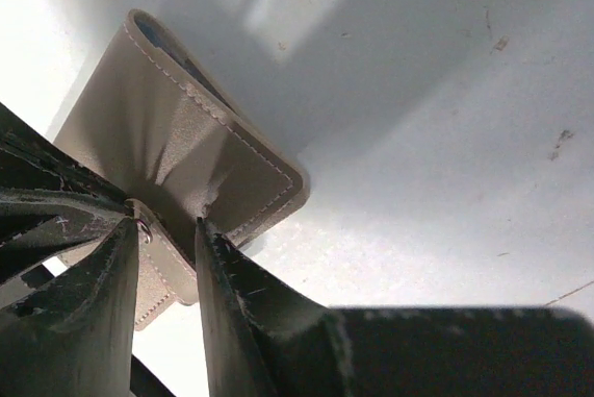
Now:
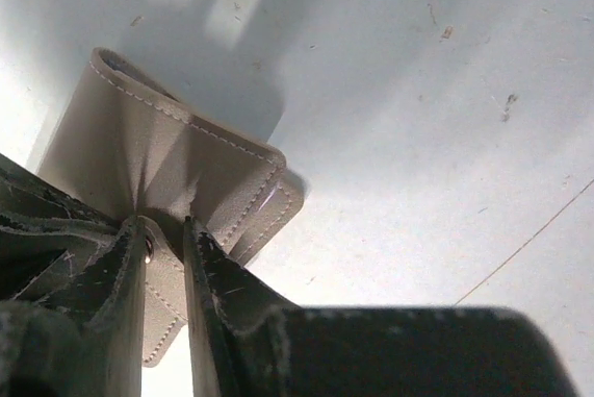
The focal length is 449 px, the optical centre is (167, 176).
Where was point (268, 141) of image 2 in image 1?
[283, 128]
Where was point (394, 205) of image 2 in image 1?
[404, 225]
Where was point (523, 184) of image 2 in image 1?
[559, 237]
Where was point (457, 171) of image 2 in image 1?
[482, 204]
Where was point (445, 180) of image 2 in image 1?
[466, 211]
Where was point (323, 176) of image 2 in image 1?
[332, 176]
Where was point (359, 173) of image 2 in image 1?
[372, 182]
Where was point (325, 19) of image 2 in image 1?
[363, 6]
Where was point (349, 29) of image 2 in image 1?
[387, 21]
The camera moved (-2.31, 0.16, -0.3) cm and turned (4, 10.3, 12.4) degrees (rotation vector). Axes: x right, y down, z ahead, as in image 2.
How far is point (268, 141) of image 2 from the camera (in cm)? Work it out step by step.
In image 1: (283, 128)
Lens distortion: small
With the camera's turn undone = (283, 128) rotated by (-4, -10.3, -12.4) degrees = (191, 146)
Disparity in x = 191 − 268 = -77 px
Pixels from centre = 191 − 167 = 24 px
Depth = (focal length × move right − pixels from centre × move ahead) ÷ disparity = (449 × (-2.31) − 24 × (-0.3)) ÷ (-77) = (-1037.19 − (-7.2)) ÷ (-77) = -1029.99 ÷ (-77) = 13.4 cm
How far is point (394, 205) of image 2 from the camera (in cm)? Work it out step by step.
In image 1: (404, 225)
Lens distortion: small
With the camera's turn undone = (404, 225) rotated by (-4, -10.3, -12.4) degrees = (318, 212)
Disparity in x = 318 − 394 = -76 px
Pixels from centre = 318 − 167 = 151 px
Depth = (focal length × move right − pixels from centre × move ahead) ÷ disparity = (449 × (-2.31) − 151 × (-0.3)) ÷ (-76) = (-1037.19 − (-45.3)) ÷ (-76) = -991.89 ÷ (-76) = 13.1 cm
